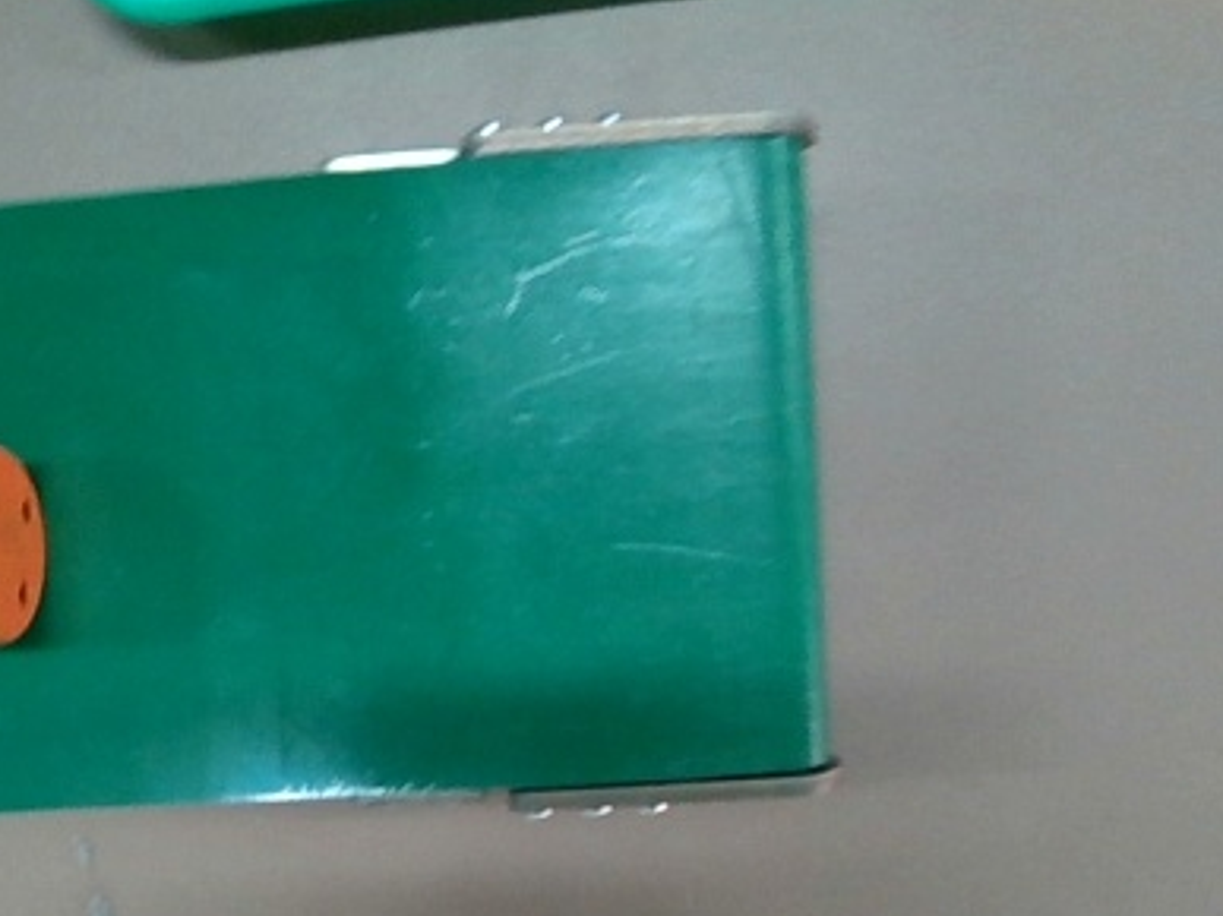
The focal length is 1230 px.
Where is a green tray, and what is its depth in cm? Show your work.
Pixel: (425, 465)
Opposite edges: (123, 196), (152, 802)
Apparent size = √((152 - 123)² + (802 - 196)²) = 607 px
Actual size ≈ 14.5 cm
Distance = focal length × actual size / apparent size = 1230 × 14.5 / 607 = 29.4 cm
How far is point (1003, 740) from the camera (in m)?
0.362
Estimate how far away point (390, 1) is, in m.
0.345
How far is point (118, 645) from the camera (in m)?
0.296
